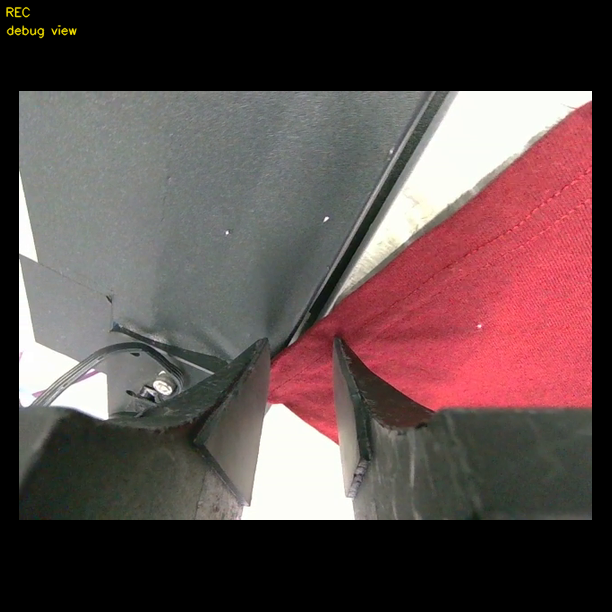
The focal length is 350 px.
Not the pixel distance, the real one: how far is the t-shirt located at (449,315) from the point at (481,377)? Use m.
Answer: 0.037 m
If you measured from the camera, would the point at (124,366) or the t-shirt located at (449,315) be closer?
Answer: the t-shirt located at (449,315)
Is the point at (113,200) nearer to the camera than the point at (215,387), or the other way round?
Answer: the point at (215,387)
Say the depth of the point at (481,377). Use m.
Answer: 0.143 m
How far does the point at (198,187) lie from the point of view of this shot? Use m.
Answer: 0.114 m
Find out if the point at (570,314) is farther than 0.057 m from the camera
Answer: yes
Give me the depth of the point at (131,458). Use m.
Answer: 0.046 m
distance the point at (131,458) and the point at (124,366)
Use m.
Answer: 0.154 m
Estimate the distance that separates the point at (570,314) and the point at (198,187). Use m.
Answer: 0.129 m
